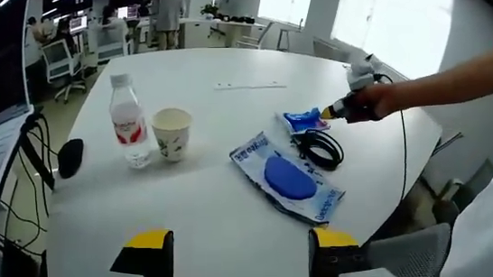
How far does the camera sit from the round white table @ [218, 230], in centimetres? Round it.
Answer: 26 centimetres
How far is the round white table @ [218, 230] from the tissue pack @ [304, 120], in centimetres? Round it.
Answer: 35 centimetres
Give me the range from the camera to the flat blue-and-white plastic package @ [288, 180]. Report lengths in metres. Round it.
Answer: 0.33 metres
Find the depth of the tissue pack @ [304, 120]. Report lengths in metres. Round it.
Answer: 0.48 metres
